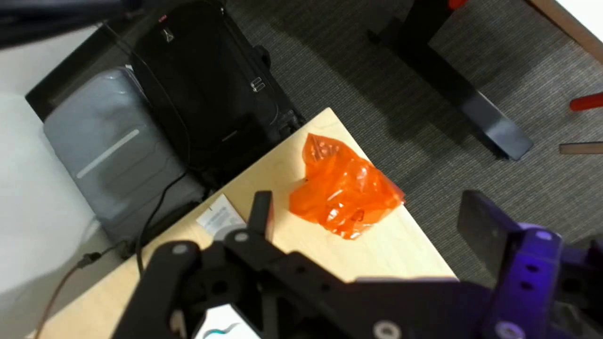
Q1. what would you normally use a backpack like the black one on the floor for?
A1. carrying your things around

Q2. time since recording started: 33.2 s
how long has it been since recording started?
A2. 33.2 seconds

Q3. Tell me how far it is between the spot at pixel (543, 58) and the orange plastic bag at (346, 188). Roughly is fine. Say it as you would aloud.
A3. forty-three inches

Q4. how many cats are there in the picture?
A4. there are no cats in the picture.

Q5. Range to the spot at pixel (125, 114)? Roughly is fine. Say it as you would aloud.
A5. forty-two inches

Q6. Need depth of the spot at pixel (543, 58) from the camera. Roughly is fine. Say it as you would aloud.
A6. forty-four inches

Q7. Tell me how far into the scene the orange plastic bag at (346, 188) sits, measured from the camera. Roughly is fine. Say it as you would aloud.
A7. sixteen inches

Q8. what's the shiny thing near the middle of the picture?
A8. it's a crinkly orange plastic wrapper or bag.

